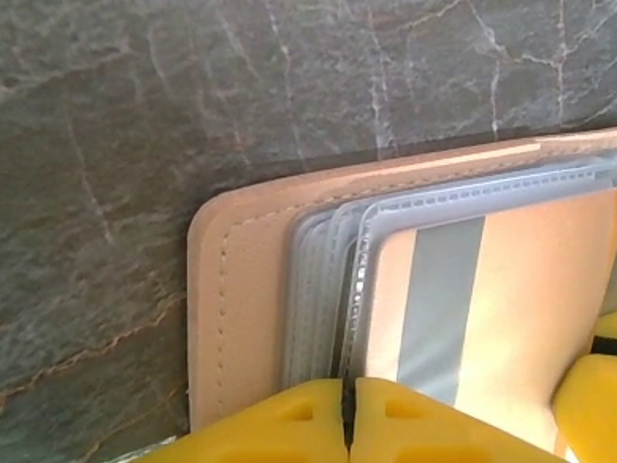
nearer of the point at <298, 116> and the point at <430, 324>: The point at <298, 116>
distance from camera to the point at <168, 15>: 0.063 metres
camera range to the point at <435, 428>: 0.075 metres
line length the point at <168, 15> to the point at <430, 324>: 0.062 metres
3D distance between the point at <73, 335> and the point at <67, 140>: 0.024 metres
